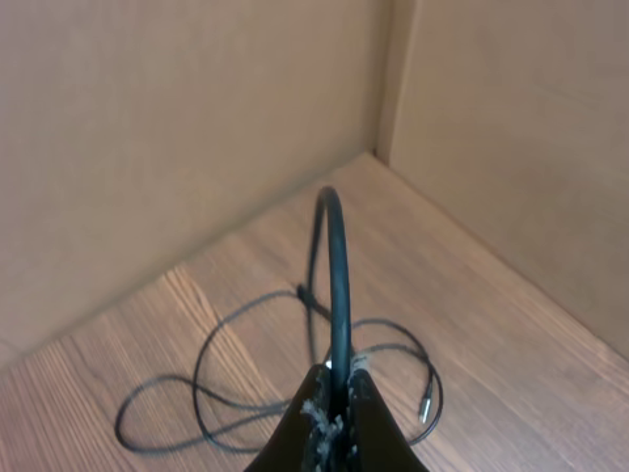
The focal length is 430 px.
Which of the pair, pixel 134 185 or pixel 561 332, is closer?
pixel 134 185

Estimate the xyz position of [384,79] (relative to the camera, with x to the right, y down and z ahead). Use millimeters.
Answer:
(112, -247, 665)

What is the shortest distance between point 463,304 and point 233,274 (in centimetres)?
33.7

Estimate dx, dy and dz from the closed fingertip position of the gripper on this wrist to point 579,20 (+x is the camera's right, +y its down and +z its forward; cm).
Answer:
(24.1, -23.5, 28.2)

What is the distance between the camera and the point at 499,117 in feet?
1.66

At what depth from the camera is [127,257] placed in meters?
0.59

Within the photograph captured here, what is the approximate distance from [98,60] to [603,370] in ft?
2.25

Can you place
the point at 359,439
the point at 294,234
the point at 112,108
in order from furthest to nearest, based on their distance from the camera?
the point at 294,234 > the point at 112,108 > the point at 359,439

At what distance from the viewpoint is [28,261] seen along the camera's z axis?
0.50 metres

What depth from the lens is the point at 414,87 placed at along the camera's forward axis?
60.5 cm

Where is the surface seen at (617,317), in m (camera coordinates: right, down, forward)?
(0.384, 0.104, 0.507)

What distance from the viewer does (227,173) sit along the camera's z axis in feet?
2.00

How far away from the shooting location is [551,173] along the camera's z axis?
19.08 inches

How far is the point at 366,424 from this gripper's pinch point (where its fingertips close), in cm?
3.0

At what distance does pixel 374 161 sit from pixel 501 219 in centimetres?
26.1

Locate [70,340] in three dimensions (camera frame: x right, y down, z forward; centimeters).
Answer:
(-32.6, 14.0, 59.1)

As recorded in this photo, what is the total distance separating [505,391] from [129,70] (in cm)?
56.8

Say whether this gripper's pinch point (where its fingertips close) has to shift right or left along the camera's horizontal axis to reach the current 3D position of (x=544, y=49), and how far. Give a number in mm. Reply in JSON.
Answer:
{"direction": "right", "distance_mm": 230}

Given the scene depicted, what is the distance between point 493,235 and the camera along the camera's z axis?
62.3 cm

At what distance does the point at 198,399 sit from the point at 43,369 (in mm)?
209

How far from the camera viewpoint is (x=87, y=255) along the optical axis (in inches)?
21.58

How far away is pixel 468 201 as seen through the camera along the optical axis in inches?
24.82

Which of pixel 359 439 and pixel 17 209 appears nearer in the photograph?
pixel 359 439

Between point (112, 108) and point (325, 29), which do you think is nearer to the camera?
point (112, 108)

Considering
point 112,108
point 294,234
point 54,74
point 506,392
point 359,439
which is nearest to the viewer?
point 359,439

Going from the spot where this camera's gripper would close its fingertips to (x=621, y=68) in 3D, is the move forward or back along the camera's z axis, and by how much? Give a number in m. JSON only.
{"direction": "forward", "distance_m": 0.272}

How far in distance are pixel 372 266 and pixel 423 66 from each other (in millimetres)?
292
